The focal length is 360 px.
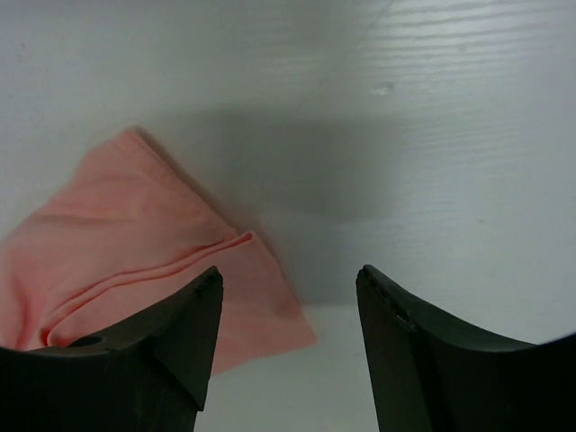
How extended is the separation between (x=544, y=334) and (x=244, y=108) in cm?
19.7

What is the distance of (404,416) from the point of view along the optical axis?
87 millimetres

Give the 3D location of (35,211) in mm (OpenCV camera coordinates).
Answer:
(-134, -4, 185)

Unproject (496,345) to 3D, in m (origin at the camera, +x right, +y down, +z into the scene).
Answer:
(0.038, 0.023, 0.064)

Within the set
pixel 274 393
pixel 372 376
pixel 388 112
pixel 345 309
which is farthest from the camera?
pixel 274 393

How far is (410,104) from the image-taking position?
0.466 ft

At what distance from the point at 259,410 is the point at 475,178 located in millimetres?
207

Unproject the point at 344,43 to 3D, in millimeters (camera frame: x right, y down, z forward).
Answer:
(21, -67, 134)

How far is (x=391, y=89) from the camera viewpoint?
14.0 cm

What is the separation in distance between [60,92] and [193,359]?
0.132m

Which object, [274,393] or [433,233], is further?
[274,393]

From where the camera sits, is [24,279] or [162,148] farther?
[24,279]

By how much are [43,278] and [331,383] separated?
185 mm

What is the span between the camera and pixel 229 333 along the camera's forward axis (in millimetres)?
208

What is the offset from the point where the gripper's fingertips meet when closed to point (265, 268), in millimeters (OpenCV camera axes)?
(-11, 3, 36)

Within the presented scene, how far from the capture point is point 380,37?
132 mm

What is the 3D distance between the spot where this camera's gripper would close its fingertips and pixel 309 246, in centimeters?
3.3

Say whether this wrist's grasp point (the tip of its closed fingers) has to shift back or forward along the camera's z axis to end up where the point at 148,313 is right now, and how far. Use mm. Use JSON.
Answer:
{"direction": "back", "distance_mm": 55}

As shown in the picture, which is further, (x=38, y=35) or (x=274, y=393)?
(x=274, y=393)

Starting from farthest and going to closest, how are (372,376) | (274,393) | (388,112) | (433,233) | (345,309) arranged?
(274,393)
(345,309)
(433,233)
(388,112)
(372,376)

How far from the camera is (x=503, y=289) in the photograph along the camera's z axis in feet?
0.586

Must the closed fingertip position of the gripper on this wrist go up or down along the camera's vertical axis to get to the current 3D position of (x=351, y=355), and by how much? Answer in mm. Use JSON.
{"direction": "down", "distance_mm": 59}

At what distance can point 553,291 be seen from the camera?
6.93 inches

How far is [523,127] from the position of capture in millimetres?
141

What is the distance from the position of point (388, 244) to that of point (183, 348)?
0.112 metres

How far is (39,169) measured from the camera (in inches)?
6.84

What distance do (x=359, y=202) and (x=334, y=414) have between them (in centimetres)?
16.0
